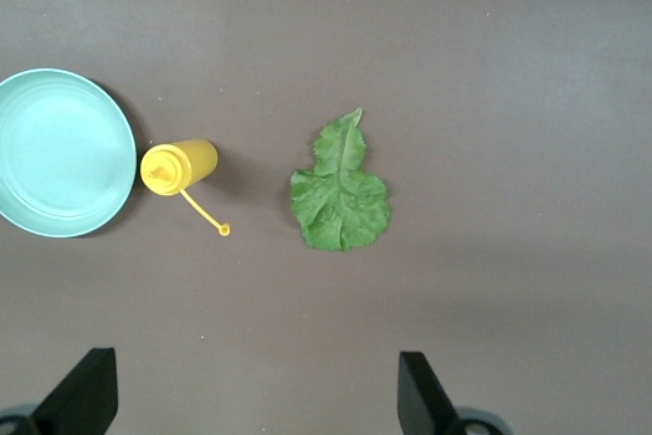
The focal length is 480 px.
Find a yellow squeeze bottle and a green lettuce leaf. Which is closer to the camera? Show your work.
Yellow squeeze bottle: pixel (173, 167), depth ~ 43.0 cm
Green lettuce leaf: pixel (338, 200), depth ~ 57.3 cm
Compare the depths: 43.0 < 57.3
Closer: yellow squeeze bottle
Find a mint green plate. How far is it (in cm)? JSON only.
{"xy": [51, 138], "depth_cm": 57.5}
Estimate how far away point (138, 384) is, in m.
0.632
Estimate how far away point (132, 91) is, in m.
0.570
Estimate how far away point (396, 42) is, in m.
0.551
